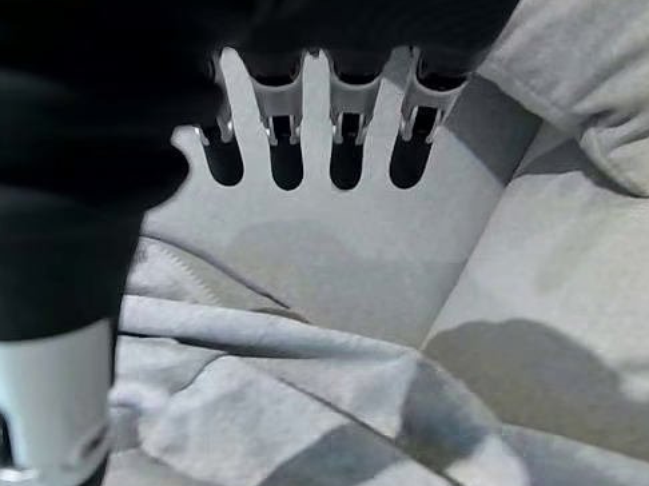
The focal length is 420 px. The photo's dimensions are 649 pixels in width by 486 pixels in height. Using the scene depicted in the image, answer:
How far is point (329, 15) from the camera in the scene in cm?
7.0

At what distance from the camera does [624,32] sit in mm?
222

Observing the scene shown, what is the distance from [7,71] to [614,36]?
0.270m

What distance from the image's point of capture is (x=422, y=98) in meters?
0.137

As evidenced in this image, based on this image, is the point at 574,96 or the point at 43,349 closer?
the point at 43,349

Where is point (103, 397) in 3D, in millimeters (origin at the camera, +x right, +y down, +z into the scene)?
(-35, 24, 65)

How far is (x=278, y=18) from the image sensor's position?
68 mm

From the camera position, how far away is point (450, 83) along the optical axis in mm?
129

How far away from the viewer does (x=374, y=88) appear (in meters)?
0.144

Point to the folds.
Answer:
(306,445)

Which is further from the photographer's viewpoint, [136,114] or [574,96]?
[574,96]

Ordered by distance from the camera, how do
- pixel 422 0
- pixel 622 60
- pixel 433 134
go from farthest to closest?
pixel 622 60 > pixel 433 134 > pixel 422 0

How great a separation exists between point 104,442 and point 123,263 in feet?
0.112

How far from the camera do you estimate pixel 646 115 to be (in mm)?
235

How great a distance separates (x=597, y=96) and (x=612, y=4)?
0.147 ft

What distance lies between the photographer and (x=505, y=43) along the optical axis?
24.9 cm

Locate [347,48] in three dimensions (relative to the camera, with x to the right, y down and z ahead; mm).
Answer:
(4, -35, 79)

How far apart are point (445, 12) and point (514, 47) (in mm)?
209
